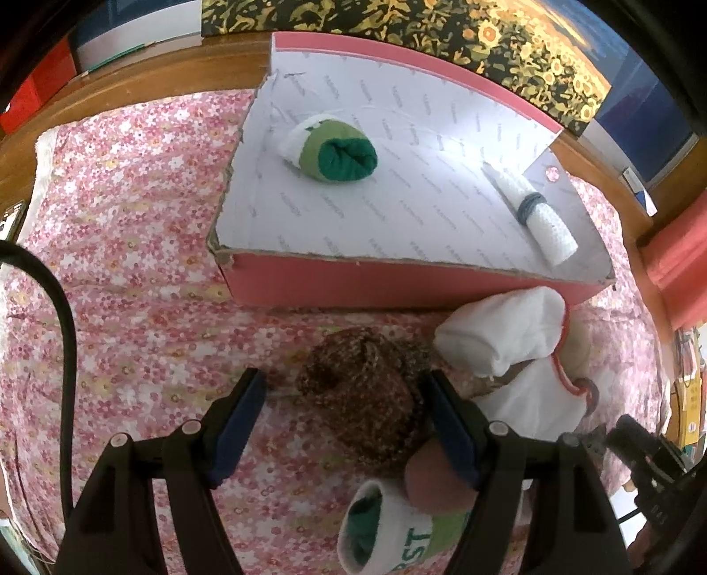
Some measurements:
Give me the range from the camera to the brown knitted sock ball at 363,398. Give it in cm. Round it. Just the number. 9
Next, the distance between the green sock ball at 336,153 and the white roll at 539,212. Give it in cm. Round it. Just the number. 17
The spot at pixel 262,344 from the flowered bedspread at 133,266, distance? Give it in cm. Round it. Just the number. 10
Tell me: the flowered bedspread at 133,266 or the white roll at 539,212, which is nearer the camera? flowered bedspread
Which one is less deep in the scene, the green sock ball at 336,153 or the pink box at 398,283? pink box
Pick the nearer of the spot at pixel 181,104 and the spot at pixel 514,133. spot at pixel 181,104
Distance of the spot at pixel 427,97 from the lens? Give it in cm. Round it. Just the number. 17
